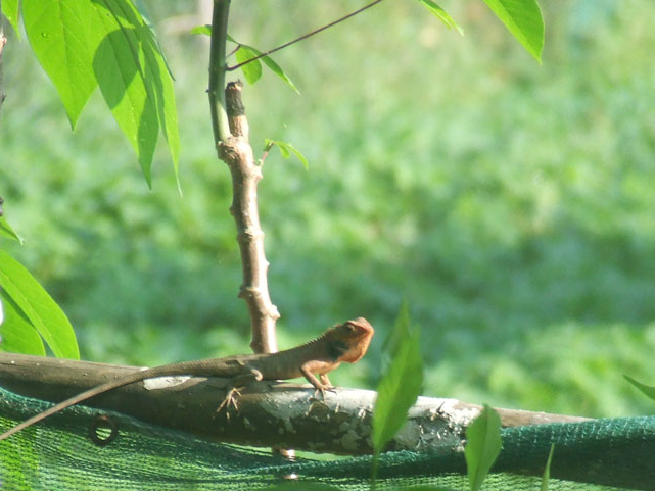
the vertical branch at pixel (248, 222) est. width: 0.7 inches
